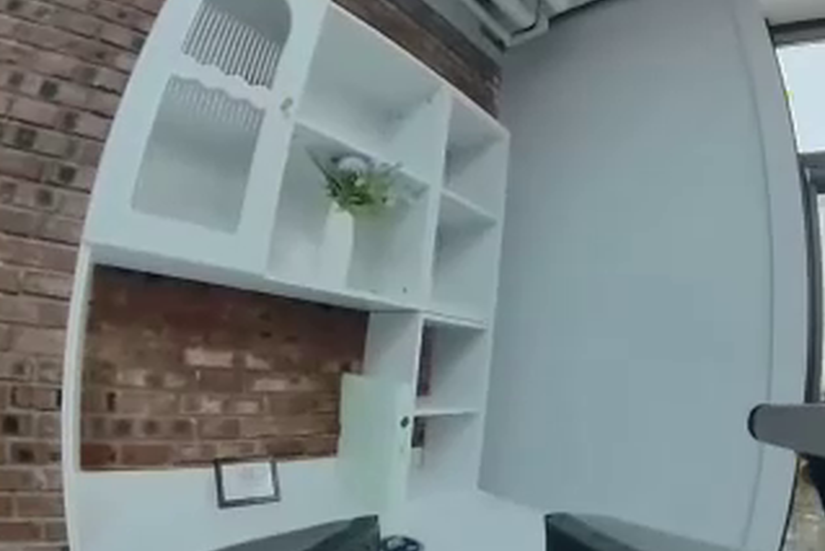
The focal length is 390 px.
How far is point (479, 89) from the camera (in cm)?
164.6
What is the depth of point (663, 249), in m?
1.19
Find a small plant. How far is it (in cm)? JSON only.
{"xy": [363, 187], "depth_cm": 81.5}
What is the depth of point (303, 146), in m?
0.79
